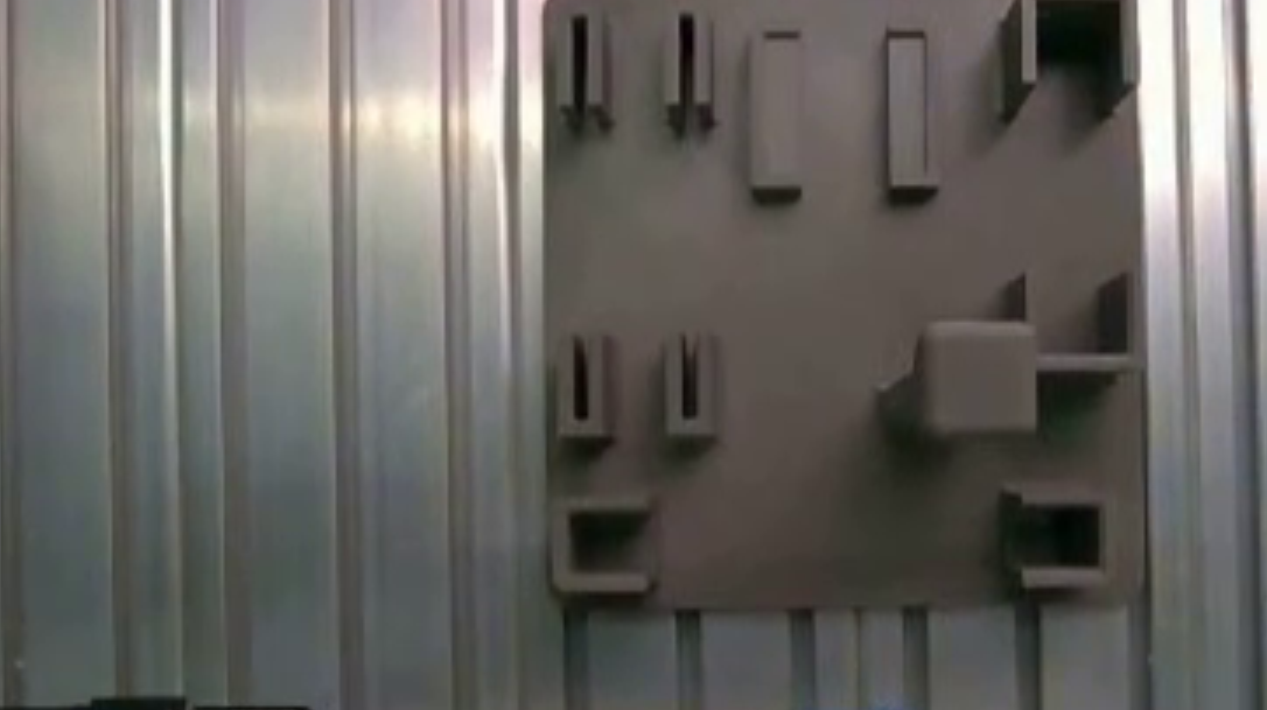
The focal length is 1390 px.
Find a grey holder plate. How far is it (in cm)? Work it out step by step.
Pixel: (848, 323)
Endpoints: (547, 297), (1139, 297)
Size in pixels = 1139 − 547 = 592 px
Physical size ≈ 20.0 cm
Distance = focal length × physical size / size in pixels = 1390 × 20.0 / 592 = 47.0 cm
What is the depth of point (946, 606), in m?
0.483
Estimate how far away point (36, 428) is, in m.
0.484
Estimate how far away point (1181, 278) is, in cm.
49.2
